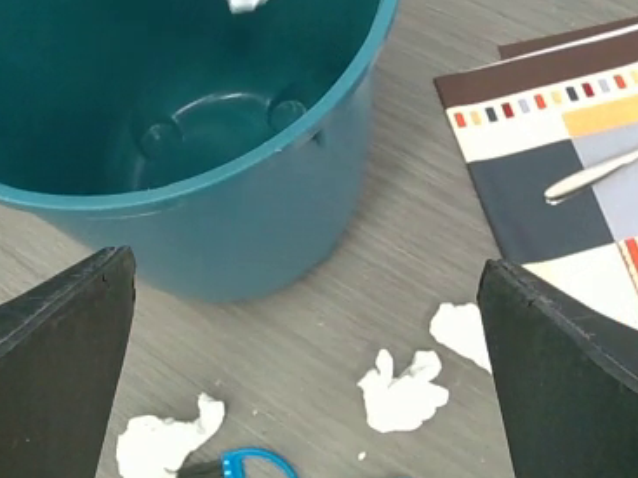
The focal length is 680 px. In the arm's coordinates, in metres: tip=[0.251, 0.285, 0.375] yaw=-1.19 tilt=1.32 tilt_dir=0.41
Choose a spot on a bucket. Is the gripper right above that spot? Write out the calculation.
Bucket: pixel (263, 200)
Going straight down, the gripper lands at: (356, 435)
Offset right in the image ≈ -0.033 m
Offset up in the image ≈ 0.079 m
Image right, in the arm's axes = (cos(yaw), sin(yaw)) = (cos(-1.19), sin(-1.19)) = (0.372, -0.928)
Image up, in the arm's axes = (-sin(yaw), cos(yaw)) = (0.928, 0.372)
Move = offset right × image right + offset up × image up = -0.033 × (0.372, -0.928) + 0.079 × (0.928, 0.372) = (0.061, 0.060) m
Goal = tip + move = (0.251, 0.285) + (0.061, 0.060) = (0.312, 0.345) m
Length of the move = √(0.061² + 0.060²) = 0.086 m
Lined up (within 0.02 m)? 0.086 ≥ 0.02, so no
